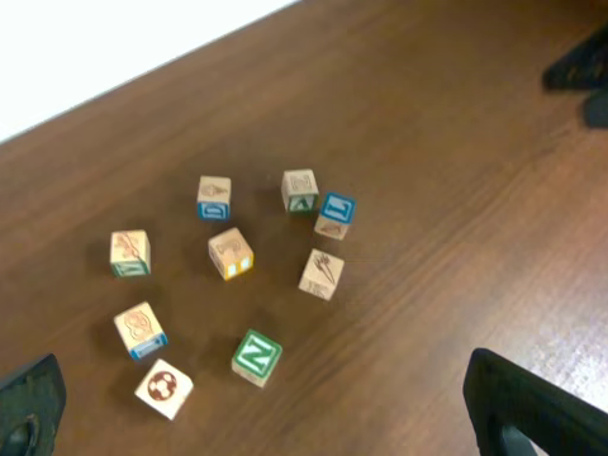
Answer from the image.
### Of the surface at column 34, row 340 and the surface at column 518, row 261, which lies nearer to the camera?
The surface at column 34, row 340

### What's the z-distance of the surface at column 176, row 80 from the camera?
Approximately 51.5 centimetres

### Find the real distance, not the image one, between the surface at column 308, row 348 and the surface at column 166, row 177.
Approximately 23.2 centimetres

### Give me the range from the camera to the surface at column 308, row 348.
Approximately 36.0 centimetres

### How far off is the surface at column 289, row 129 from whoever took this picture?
Approximately 49.7 centimetres

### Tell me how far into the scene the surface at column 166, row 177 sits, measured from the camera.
Approximately 43.3 centimetres

